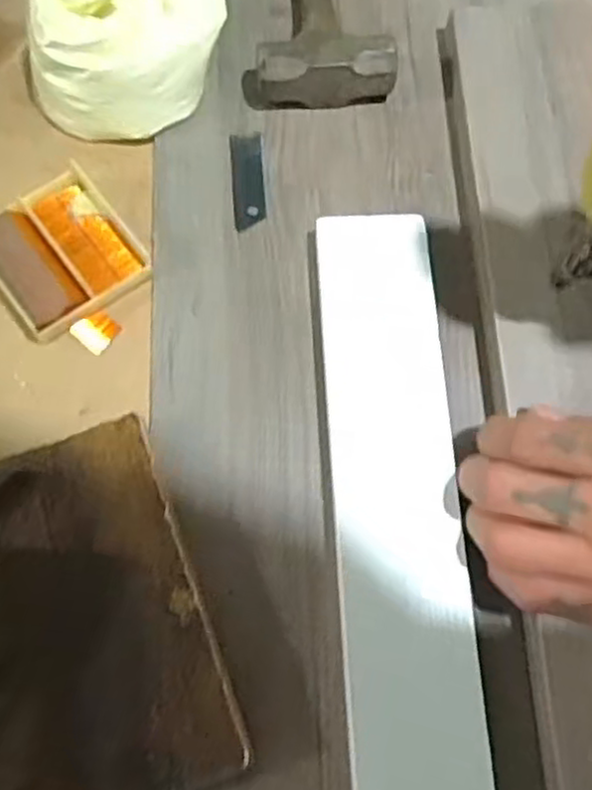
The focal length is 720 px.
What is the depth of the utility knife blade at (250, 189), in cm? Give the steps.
Opposite edges: (244, 135), (250, 228)
Physical size ~ 4.9 cm
Size in the image = sqrt((250 - 244)**2 + (228 - 135)**2) = 93 px
Depth = focal length * physical size / size in the image = 720 * 4.9 / 93 = 37.9 cm
